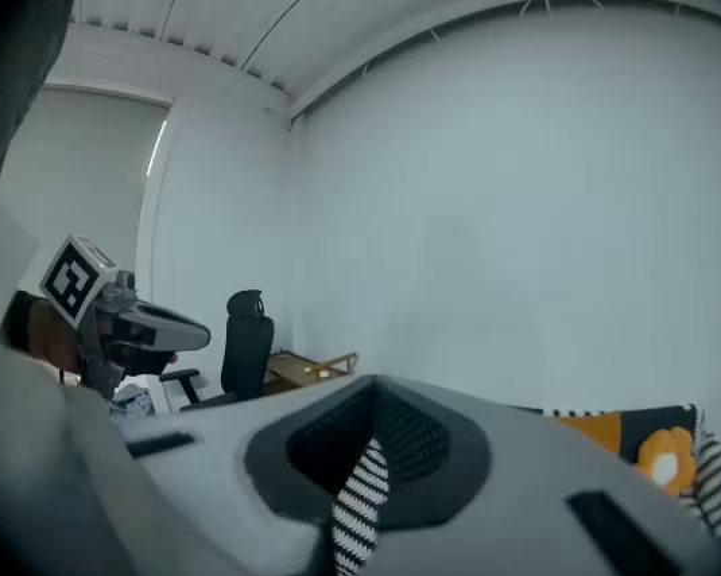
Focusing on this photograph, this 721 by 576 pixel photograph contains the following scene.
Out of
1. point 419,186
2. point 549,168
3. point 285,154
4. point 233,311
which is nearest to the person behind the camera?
point 549,168

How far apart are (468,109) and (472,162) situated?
12.89 inches

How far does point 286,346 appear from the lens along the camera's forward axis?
160.4 centimetres

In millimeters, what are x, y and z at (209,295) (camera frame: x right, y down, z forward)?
(-1011, 57, 1226)

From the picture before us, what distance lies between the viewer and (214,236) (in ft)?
4.10

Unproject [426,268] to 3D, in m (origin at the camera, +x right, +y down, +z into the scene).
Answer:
(0.308, -0.091, 0.925)

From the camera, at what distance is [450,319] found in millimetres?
852

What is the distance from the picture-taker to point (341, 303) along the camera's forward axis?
1.29 meters

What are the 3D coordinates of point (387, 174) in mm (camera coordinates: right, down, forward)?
(144, -646, 1056)

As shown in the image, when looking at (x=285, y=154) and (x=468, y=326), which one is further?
(x=285, y=154)

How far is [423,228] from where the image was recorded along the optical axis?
930mm

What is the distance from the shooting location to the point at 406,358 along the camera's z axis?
99.7cm

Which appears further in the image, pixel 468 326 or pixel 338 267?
pixel 338 267

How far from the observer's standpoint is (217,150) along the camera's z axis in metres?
1.20

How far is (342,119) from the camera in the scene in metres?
1.30

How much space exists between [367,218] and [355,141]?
60.3cm

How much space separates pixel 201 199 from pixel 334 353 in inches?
55.07

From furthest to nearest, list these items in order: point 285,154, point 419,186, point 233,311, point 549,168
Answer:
point 285,154 → point 233,311 → point 419,186 → point 549,168

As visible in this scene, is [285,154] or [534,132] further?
[285,154]

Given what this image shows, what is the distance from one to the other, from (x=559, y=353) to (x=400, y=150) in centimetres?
124.7

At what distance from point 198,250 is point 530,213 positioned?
6.010 feet

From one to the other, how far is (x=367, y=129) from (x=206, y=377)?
1966 mm

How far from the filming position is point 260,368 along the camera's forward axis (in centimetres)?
100.5
